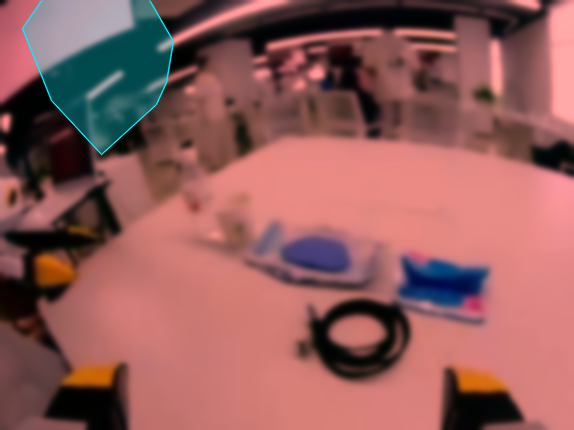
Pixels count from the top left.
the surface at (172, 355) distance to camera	28.3 cm
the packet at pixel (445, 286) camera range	30.6 cm
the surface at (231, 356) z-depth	27.7 cm
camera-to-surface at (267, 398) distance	22.6 cm
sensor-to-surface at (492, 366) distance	20.0 cm
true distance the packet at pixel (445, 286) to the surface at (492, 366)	12.8 cm
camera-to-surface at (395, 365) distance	23.8 cm
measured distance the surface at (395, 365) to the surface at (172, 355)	26.4 cm
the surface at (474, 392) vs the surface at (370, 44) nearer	the surface at (474, 392)
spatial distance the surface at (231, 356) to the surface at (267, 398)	7.2 cm
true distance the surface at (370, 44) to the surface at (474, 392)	292.4 cm
